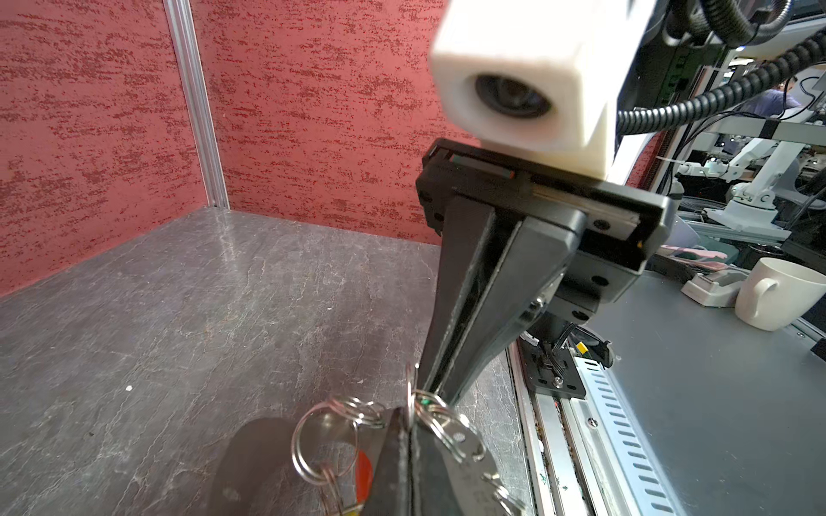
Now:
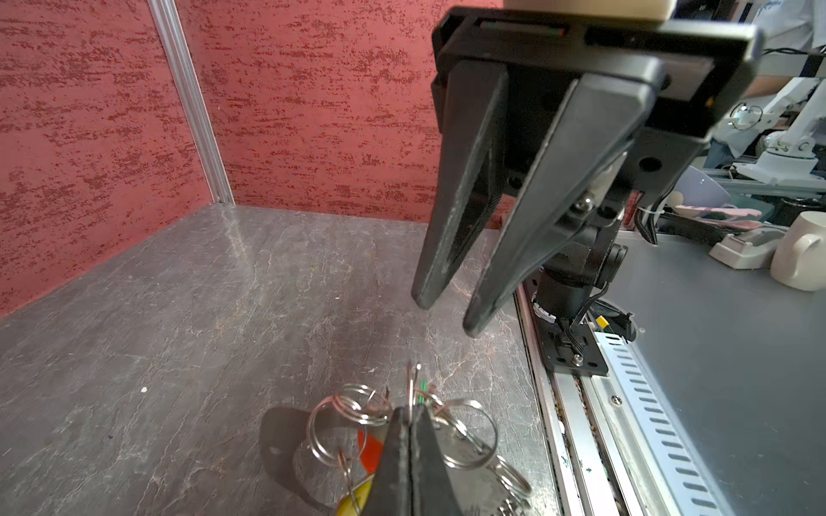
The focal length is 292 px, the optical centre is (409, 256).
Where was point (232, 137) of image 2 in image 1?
[234, 144]
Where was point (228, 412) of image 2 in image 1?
[215, 415]
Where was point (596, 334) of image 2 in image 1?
[576, 359]
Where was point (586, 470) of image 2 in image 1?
[563, 487]
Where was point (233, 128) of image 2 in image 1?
[236, 136]
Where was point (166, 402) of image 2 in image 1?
[151, 402]
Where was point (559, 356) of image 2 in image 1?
[540, 377]
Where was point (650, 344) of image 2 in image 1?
[627, 371]
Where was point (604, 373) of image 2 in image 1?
[582, 396]
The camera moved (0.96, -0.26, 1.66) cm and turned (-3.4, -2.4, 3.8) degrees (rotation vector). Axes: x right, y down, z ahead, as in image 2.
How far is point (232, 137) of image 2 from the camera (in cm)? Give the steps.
Match in image 1: (234, 144)
Lens distortion: small
Without the rotation = (234, 144) rotated by (3.4, 2.4, -3.8) degrees = (239, 138)
Disparity in x = 239 - 232 = 7 px, too small to triangulate
Depth by eye ≈ 70.8 cm
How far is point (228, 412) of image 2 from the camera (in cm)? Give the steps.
Match in image 1: (215, 415)
Lens distortion: small, but non-square pixels can throw off triangulation
Depth by eye ≈ 29.8 cm
